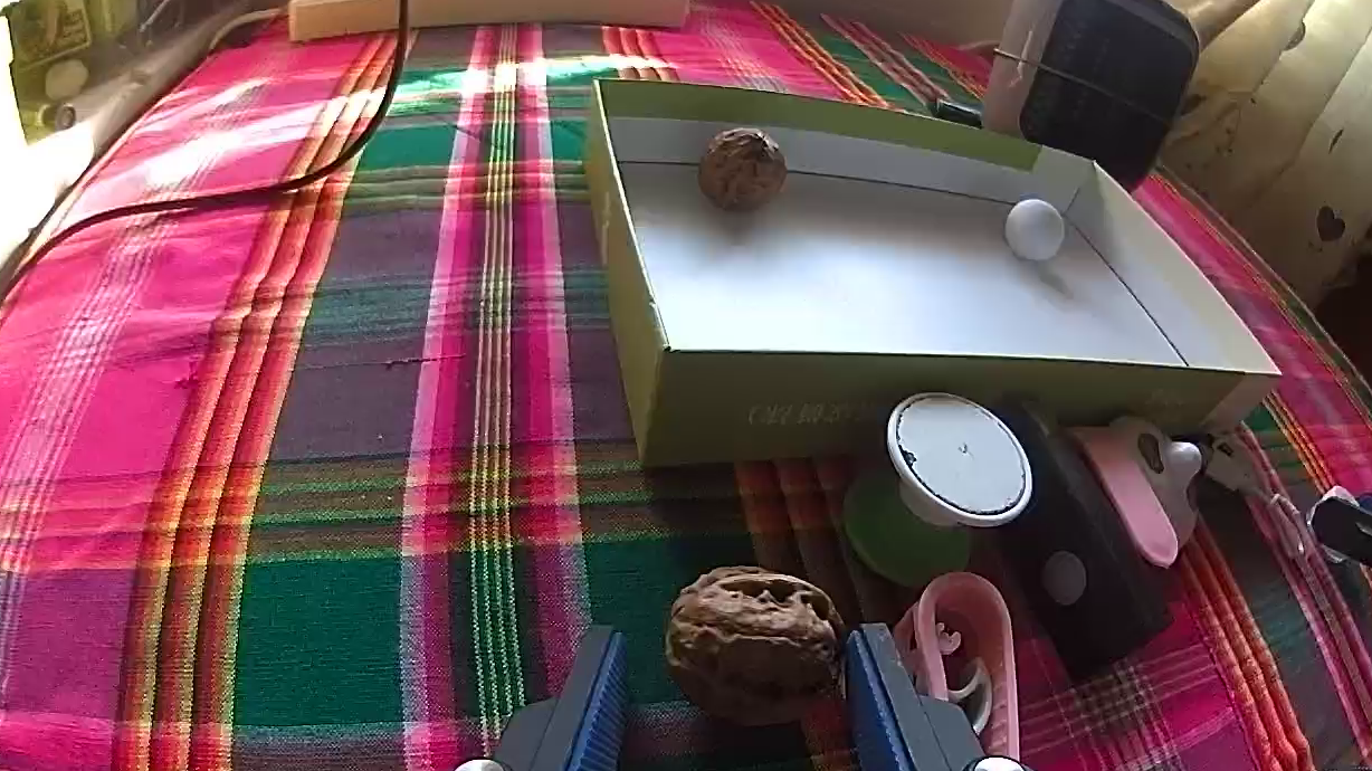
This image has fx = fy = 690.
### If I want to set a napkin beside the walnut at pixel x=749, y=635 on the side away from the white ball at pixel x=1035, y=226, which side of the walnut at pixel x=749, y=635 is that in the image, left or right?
left

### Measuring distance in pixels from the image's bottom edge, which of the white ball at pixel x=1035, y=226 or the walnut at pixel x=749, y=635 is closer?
the walnut

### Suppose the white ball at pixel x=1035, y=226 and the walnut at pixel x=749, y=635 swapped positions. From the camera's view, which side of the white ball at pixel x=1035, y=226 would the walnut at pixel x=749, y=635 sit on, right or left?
right

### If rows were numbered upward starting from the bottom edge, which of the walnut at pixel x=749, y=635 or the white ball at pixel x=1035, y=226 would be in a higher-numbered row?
the white ball

